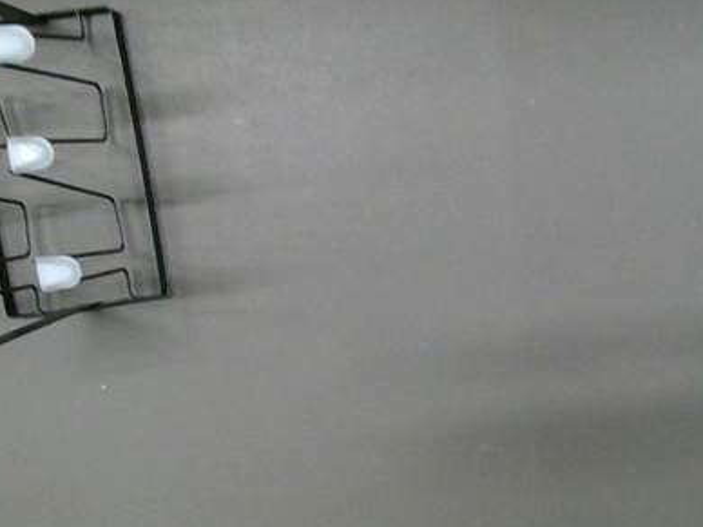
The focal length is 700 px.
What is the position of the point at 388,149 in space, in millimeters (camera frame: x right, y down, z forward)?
(31, -90, 570)

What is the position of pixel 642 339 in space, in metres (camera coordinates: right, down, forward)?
(0.246, 0.064, 0.570)

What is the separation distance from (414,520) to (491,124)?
347mm

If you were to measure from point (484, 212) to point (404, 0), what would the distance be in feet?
0.572

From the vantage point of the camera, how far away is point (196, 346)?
60.3cm

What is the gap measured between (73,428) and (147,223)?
0.628 ft

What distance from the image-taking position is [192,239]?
0.593 m

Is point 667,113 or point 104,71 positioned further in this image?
point 104,71

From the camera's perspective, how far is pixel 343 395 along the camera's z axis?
0.597 m

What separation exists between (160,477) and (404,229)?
0.999 feet

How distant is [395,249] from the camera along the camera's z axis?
0.579 metres

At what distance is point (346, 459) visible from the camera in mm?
604

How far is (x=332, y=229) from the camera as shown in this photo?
582 mm

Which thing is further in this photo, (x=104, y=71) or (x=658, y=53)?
(x=104, y=71)

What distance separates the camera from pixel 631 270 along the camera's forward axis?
1.854ft

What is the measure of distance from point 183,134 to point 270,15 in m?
0.115

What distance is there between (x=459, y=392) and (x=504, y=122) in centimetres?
22.6

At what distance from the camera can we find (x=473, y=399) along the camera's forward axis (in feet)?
1.931

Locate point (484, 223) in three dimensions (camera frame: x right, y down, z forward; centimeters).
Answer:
(10.9, -3.2, 57.0)

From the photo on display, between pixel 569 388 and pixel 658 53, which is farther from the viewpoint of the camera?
pixel 569 388

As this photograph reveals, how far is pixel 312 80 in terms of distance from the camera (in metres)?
0.569
